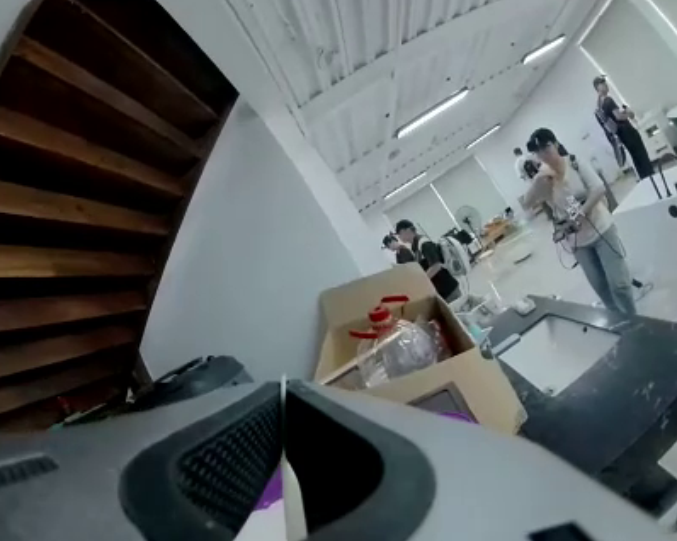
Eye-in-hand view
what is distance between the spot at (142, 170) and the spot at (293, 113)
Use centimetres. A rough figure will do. 118 cm.
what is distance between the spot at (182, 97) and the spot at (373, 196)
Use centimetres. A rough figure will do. 409 cm.
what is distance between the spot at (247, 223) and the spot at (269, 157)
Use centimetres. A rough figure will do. 44 cm.
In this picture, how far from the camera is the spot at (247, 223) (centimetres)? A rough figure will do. 146 cm.
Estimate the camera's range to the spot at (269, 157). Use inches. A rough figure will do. 58 in.
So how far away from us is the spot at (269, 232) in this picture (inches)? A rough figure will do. 58 in.
